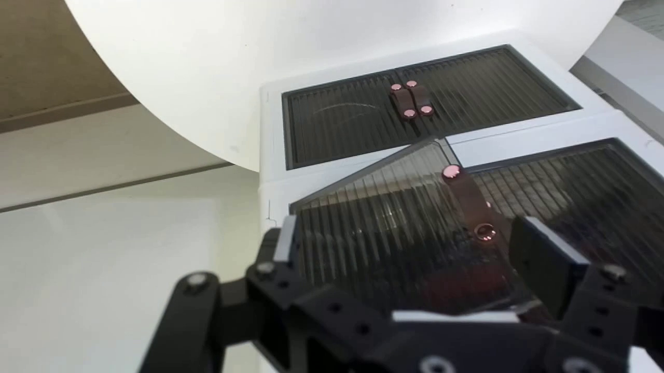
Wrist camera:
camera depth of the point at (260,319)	12 cm
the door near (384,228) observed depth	41 cm
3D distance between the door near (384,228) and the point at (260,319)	30 cm
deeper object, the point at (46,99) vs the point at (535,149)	the point at (46,99)
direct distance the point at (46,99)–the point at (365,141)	150 cm
